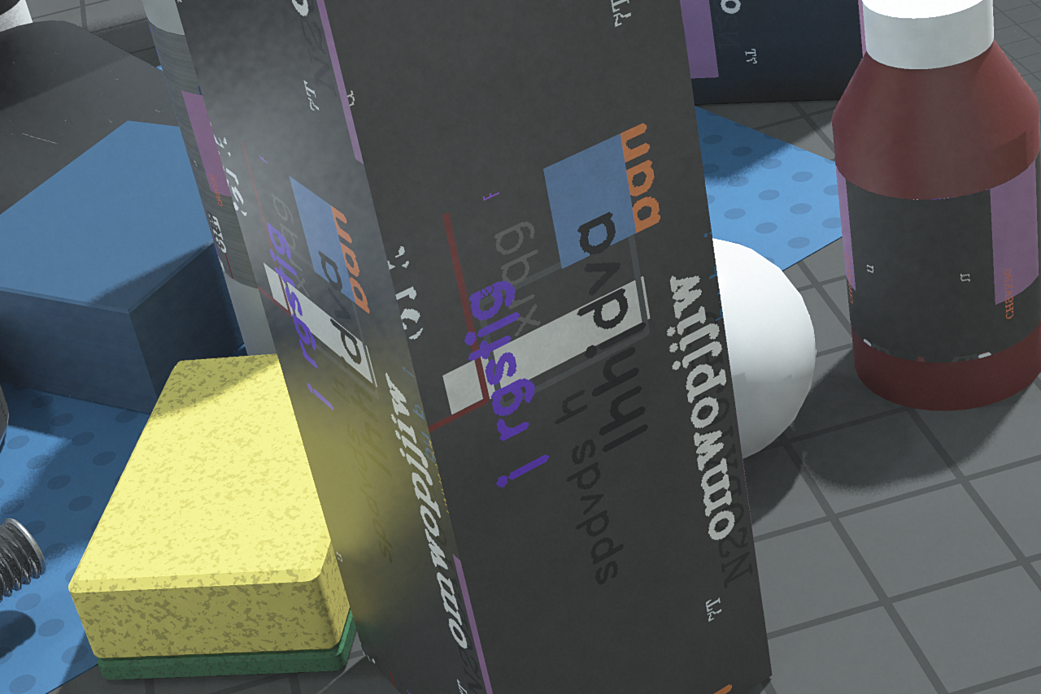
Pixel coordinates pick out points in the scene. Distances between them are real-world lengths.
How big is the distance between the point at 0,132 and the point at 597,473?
41.5cm

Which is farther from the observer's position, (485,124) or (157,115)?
(157,115)

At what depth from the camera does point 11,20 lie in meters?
0.810

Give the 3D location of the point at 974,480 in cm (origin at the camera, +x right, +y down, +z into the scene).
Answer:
(11.0, 3.2, 46.7)

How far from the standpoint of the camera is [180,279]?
548 millimetres

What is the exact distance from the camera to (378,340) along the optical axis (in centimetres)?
34.6

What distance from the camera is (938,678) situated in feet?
1.356

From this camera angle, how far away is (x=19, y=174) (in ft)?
2.235

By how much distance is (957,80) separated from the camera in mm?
451

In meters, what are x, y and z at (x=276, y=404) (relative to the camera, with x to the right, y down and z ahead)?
(-0.062, 0.015, 0.491)

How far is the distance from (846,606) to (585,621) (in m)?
0.081

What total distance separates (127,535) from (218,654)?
35 mm

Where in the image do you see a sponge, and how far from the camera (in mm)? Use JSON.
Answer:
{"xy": [215, 539], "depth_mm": 448}

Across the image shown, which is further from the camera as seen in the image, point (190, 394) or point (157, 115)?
point (157, 115)

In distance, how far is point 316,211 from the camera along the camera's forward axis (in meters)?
0.344

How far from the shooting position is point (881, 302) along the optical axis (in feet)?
1.584

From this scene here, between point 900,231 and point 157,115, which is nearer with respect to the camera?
point 900,231

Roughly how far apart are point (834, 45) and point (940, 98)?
0.606 ft
